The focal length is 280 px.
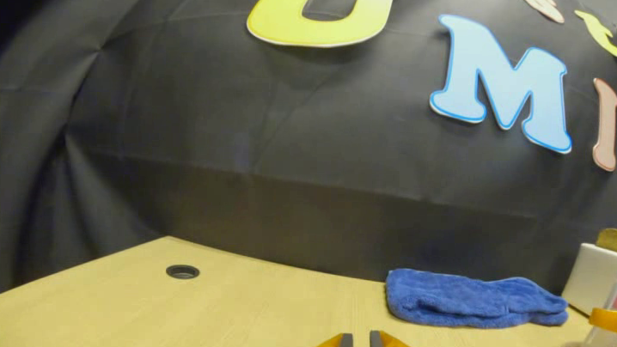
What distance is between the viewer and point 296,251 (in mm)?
542

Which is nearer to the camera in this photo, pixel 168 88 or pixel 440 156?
pixel 440 156

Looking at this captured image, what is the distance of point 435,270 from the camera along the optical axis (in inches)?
19.44

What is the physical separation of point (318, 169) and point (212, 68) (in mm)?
368

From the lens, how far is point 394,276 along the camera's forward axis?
482 mm

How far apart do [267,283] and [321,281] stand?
0.360ft

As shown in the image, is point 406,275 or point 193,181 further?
point 193,181

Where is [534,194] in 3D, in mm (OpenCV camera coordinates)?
(503, 32, 462)

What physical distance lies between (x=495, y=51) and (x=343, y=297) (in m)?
0.72

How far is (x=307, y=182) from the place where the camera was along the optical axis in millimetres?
539

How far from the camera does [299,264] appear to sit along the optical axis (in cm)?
54.1

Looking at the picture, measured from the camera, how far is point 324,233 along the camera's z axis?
0.53 metres

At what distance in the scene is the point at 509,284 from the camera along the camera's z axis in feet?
1.41

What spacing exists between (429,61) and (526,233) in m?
0.50

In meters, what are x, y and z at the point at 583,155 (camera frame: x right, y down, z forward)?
(0.688, -0.095, 0.440)

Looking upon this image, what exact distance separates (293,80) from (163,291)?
499mm

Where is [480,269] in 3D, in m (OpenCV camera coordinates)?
(0.372, 0.229, 0.476)

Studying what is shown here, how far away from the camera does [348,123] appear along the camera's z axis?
0.54 m

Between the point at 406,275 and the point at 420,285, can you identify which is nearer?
the point at 420,285

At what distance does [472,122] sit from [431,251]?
0.32m

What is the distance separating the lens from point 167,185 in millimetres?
574
